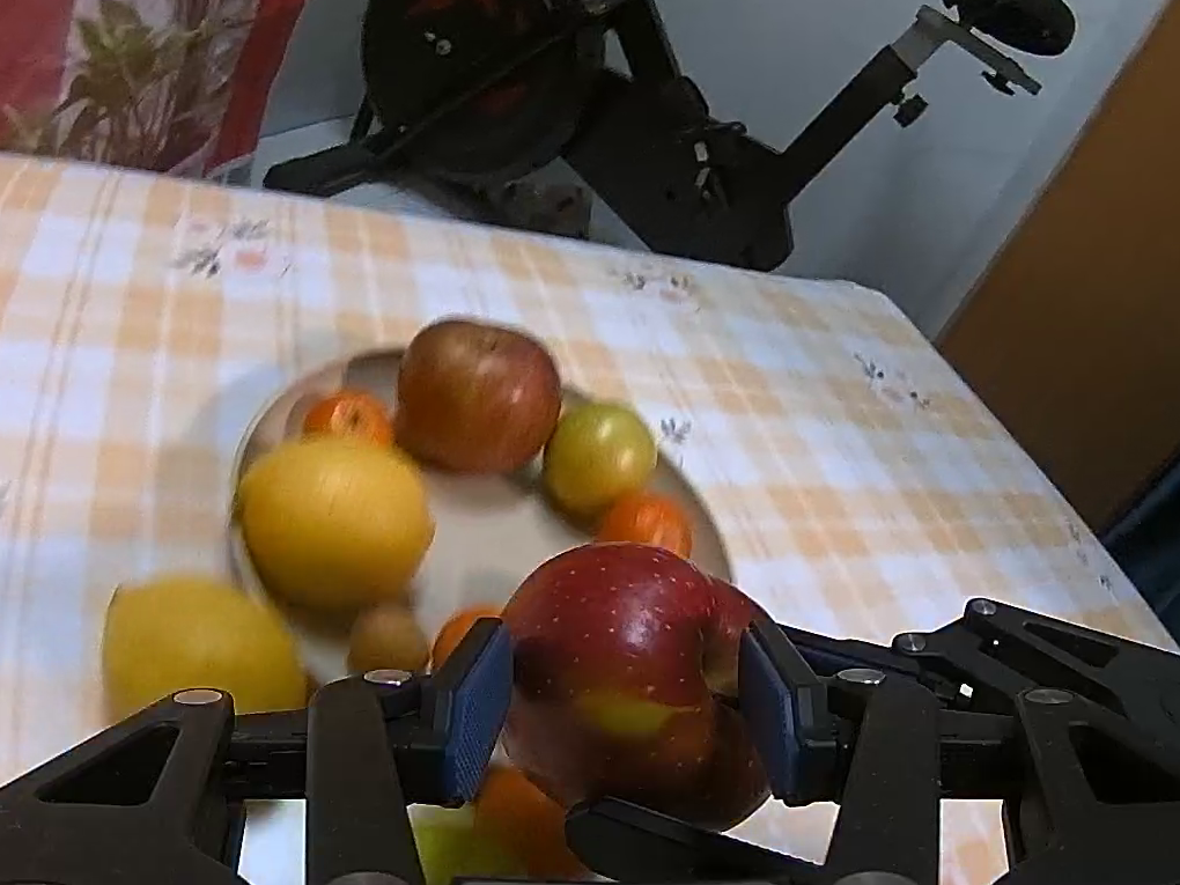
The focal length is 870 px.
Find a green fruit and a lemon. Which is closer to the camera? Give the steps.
Green fruit: pixel (599, 451), depth ≈ 34.5 cm
Lemon: pixel (333, 521), depth ≈ 25.4 cm
Comparison: 25.4 < 34.5
Answer: lemon
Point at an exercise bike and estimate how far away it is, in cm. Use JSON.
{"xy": [594, 46], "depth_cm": 126.5}
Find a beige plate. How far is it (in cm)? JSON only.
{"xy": [501, 532], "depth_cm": 34.0}
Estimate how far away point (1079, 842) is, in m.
0.061
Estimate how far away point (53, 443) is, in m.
0.276
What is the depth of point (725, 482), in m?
0.434
